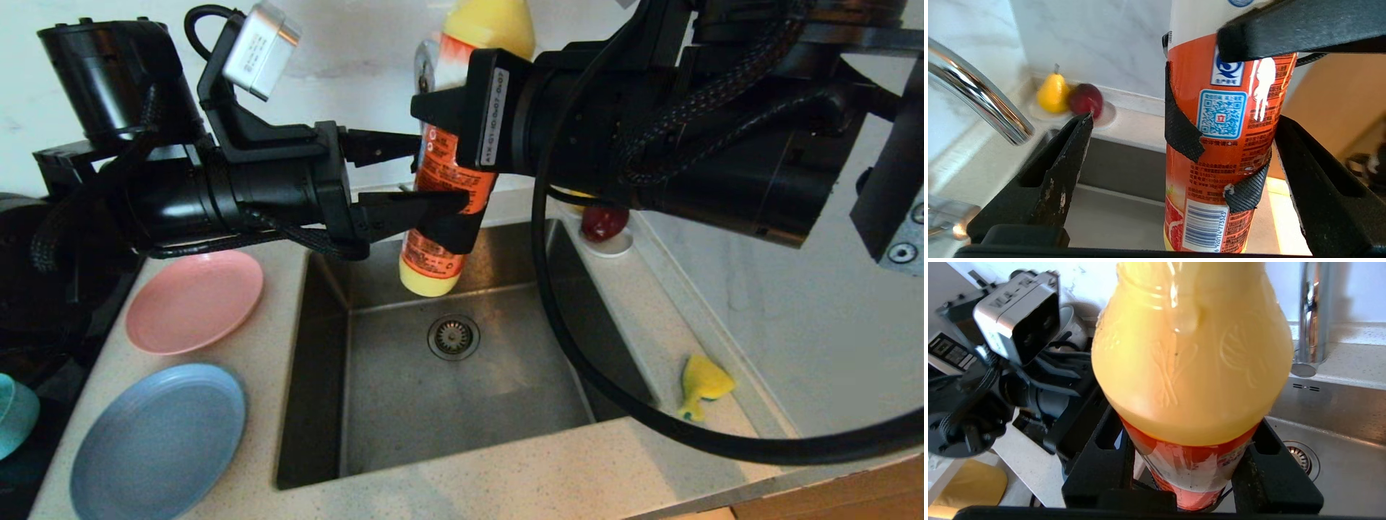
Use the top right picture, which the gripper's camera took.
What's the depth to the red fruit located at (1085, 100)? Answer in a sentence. The camera sees the red fruit located at (1085, 100) at a depth of 48.6 cm.
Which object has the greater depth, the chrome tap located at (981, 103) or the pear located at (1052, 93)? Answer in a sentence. For the chrome tap located at (981, 103) versus the pear located at (1052, 93), the deeper object is the pear.
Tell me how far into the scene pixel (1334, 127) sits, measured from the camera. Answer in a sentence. Along the camera's viewing axis, pixel (1334, 127) is 127.8 cm out.
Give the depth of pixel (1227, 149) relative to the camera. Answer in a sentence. The depth of pixel (1227, 149) is 9.5 cm.
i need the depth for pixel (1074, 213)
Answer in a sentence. Pixel (1074, 213) sits 60.6 cm from the camera.
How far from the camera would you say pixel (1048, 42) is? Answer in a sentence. The camera is separated from pixel (1048, 42) by 48.3 cm.
